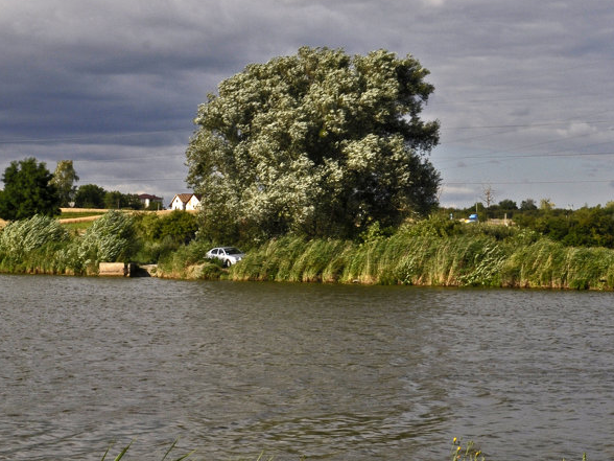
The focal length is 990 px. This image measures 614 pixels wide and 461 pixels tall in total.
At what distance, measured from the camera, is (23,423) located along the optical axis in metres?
14.9

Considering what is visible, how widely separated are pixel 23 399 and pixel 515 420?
8.28 metres

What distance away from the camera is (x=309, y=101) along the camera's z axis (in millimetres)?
55096

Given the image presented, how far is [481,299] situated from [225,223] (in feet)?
72.9

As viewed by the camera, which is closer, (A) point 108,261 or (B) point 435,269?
(B) point 435,269

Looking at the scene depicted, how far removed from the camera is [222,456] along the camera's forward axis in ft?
41.8

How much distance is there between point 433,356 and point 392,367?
74.0 inches

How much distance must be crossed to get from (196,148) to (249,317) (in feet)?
90.1

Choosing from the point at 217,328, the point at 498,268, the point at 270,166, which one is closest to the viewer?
the point at 217,328

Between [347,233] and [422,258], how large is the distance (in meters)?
11.0

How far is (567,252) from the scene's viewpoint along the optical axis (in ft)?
147

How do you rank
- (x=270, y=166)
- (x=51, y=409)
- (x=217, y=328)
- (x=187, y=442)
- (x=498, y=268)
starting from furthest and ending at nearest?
(x=270, y=166)
(x=498, y=268)
(x=217, y=328)
(x=51, y=409)
(x=187, y=442)

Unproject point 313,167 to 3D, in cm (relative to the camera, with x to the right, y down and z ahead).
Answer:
(37, -341, 5430)

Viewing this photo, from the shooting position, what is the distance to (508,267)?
45.6 m

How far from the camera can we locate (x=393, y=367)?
844 inches

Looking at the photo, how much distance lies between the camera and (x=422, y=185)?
191ft

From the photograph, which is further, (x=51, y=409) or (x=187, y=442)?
(x=51, y=409)

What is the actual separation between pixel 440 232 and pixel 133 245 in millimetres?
18734

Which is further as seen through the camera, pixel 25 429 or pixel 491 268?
pixel 491 268

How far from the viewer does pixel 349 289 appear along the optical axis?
4504 cm

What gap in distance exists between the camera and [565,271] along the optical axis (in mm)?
44419

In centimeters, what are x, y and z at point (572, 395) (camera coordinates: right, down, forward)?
(475, 295, 1769)

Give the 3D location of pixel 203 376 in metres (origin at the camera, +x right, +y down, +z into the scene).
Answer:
(-2.09, 2.95, 20.01)
